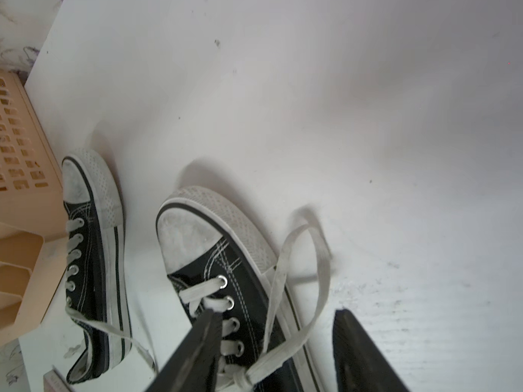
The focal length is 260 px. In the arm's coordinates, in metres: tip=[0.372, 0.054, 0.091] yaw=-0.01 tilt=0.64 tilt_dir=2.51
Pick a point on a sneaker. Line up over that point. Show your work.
Sneaker: pixel (227, 275)
Spot straight below the gripper: (340, 247)
Error right in the image ≈ -0.070 m
Error up in the image ≈ -0.024 m
Image right, in the arm's axes = (cos(yaw), sin(yaw)) = (cos(-0.01), sin(-0.01)) = (1.000, -0.010)
Image up, in the arm's axes = (-sin(yaw), cos(yaw)) = (0.010, 1.000)
Move = error right × image right + error up × image up = -0.070 × (1.000, -0.010) + (-0.024) × (0.010, 1.000) = (-0.070, -0.023) m
Target = tip + move = (0.372, 0.054) + (-0.070, -0.023) = (0.302, 0.031) m
Distance to move = √((-0.070)² + (-0.023)²) = 0.074 m
Lined up before moving (within 0.02 m)? 0.074 ≥ 0.02, so no
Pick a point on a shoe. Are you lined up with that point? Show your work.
Shoe: pixel (96, 278)
Spot straight below the gripper: (340, 247)
Error right in the image ≈ -0.265 m
Error up in the image ≈ -0.078 m
Image right, in the arm's axes = (cos(yaw), sin(yaw)) = (cos(-0.01), sin(-0.01)) = (1.000, -0.010)
Image up, in the arm's axes = (-sin(yaw), cos(yaw)) = (0.010, 1.000)
Move = error right × image right + error up × image up = -0.265 × (1.000, -0.010) + (-0.078) × (0.010, 1.000) = (-0.266, -0.075) m
Target = tip + move = (0.372, 0.054) + (-0.266, -0.075) = (0.106, -0.021) m
Distance to move = √((-0.266)² + (-0.075)²) = 0.276 m
Lined up (within 0.02 m)? 0.276 ≥ 0.02, so no
